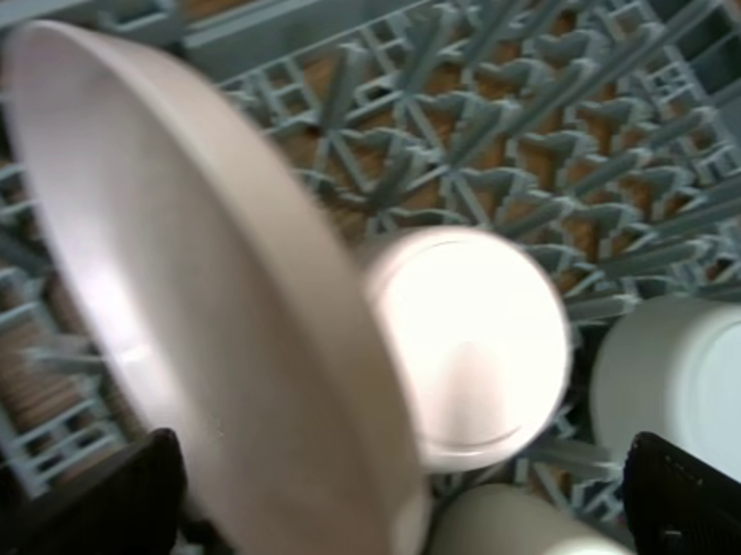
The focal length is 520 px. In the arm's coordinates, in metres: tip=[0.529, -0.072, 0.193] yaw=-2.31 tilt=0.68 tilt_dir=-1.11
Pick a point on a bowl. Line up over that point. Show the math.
Bowl: pixel (720, 390)
Spot straight below the gripper: (398, 458)
Gap right in the image ≈ 0.181 m
Gap up in the image ≈ 0.009 m
Image right, in the arm's axes = (cos(yaw), sin(yaw)) = (cos(-2.31), sin(-2.31)) = (-0.674, -0.739)
Image up, in the arm's axes = (-sin(yaw), cos(yaw)) = (0.739, -0.674)
Move = gap right × image right + gap up × image up = 0.181 × (-0.674, -0.739) + 0.009 × (0.739, -0.674) = (-0.115, -0.140) m
Target = tip + move = (0.529, -0.072) + (-0.115, -0.140) = (0.414, -0.212) m
Length of the move = √((-0.115)² + (-0.140)²) = 0.181 m
Lined up already (within 0.02 m)? 0.181 ≥ 0.02, so no
